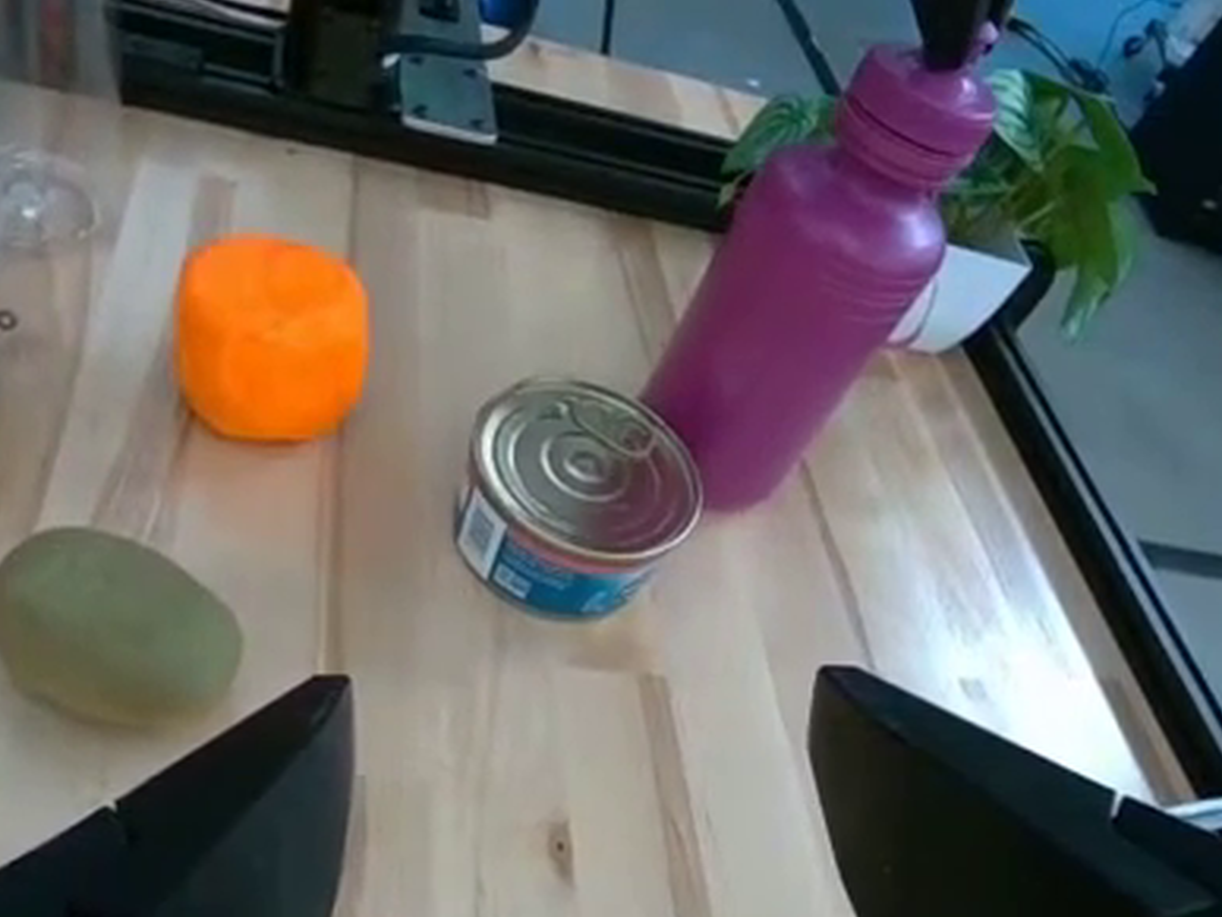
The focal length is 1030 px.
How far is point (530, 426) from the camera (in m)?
0.372
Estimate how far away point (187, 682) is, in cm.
28.4
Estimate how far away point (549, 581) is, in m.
0.359
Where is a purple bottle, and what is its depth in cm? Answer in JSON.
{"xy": [833, 250], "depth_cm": 33.5}
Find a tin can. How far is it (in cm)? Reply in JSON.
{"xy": [581, 502], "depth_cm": 35.8}
